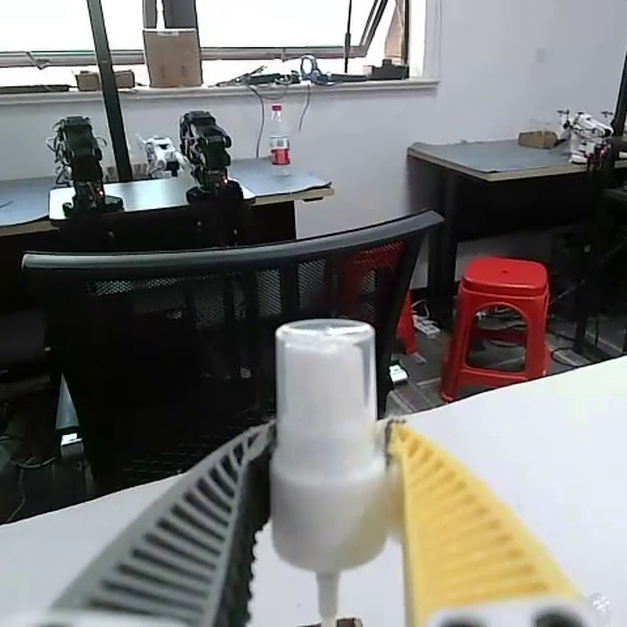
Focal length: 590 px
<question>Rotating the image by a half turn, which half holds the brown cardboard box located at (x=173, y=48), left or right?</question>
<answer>right</answer>
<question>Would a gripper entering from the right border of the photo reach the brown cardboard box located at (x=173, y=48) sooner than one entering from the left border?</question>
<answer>no</answer>
